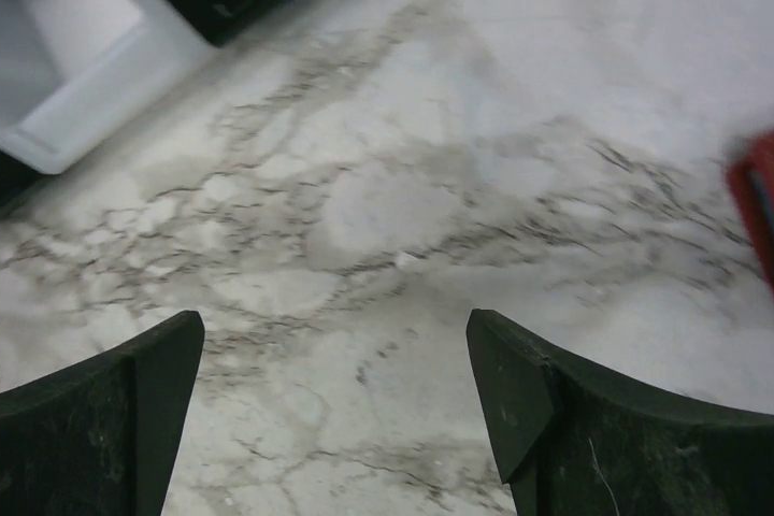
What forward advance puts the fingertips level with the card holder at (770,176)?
3.8 cm forward.

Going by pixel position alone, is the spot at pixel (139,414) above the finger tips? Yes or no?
No.

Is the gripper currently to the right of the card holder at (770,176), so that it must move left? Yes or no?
No

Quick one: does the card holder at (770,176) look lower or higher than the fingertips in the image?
Higher.

